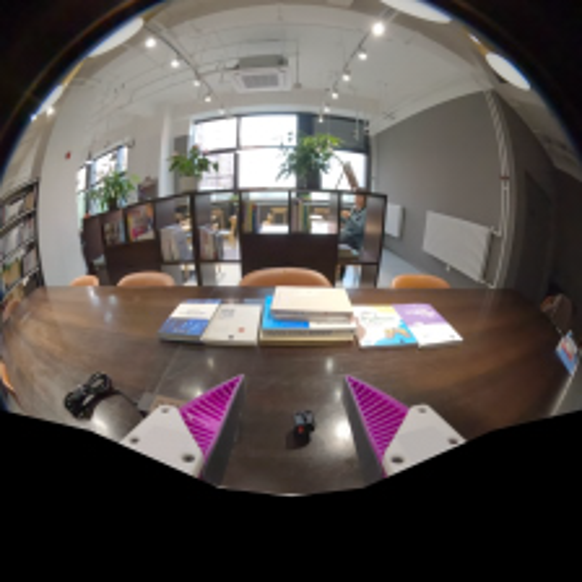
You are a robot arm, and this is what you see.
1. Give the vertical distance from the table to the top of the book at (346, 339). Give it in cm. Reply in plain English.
Measured up from the table, the highest point of the book at (346, 339) is at 2.4 centimetres.
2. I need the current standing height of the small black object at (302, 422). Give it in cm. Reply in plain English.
As it sits, the small black object at (302, 422) is 5.4 centimetres tall.
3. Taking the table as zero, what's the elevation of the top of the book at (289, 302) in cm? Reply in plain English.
The top of the book at (289, 302) is 9.0 centimetres above the table.
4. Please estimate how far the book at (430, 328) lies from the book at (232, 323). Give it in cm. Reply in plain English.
As the crow flies, the book at (430, 328) to the book at (232, 323) is 66.3 centimetres.
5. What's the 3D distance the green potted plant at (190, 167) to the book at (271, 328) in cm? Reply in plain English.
Measured in 3D, the distance from the green potted plant at (190, 167) to the book at (271, 328) is 187.8 centimetres.
